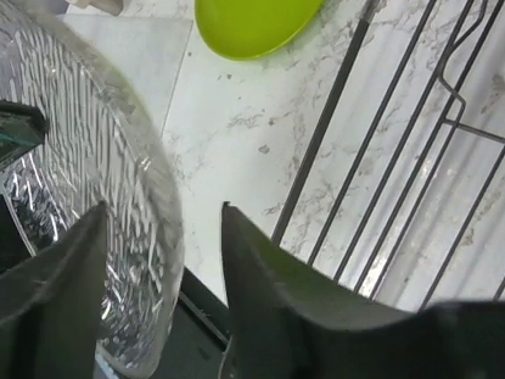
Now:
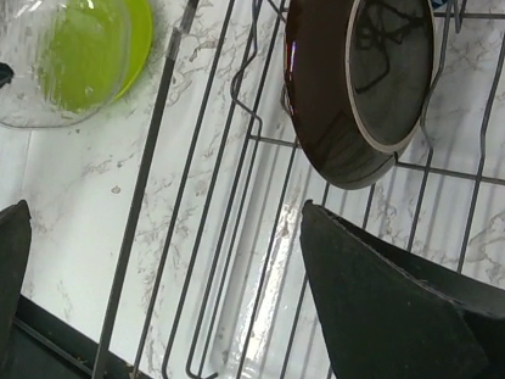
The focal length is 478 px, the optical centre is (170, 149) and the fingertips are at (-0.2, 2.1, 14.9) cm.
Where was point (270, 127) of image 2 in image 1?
[472, 110]
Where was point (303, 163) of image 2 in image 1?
out of view
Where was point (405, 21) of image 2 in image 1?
out of view
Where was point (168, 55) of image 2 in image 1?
[362, 13]
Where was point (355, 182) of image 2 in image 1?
out of view
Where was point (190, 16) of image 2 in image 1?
out of view
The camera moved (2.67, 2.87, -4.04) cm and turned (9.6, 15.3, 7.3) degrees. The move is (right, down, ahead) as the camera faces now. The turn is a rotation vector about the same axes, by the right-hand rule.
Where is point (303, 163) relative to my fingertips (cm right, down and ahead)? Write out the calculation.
Match in image 1: out of view, so can't triangulate
Depth by eye ≈ 37.7 cm
Right of the camera = (x − centre x) × depth / focal length = (303 − 170) × 37.7 / 478 = 10.5 cm
Down from the camera = (y − centre y) × depth / focal length = (163 − 149) × 37.7 / 478 = 1.1 cm
Offset = (right, down, depth) − fingertips = (10.5, 1.1, 37.7) − (-0.2, 2.1, 14.9) = (10.7, -1.0, 22.8) cm
Between the fingers? no
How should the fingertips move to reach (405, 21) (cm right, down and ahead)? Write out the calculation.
Match in image 1: out of view, so can't triangulate
Depth by eye ≈ 27.8 cm
Right of the camera ≈ 13.8 cm
Down from the camera ≈ -7.6 cm
Offset = (right, down, depth) − fingertips = (13.8, -7.6, 27.8) − (-0.2, 2.1, 14.9) = (14.0, -9.7, 12.9) cm
Between the fingers? no
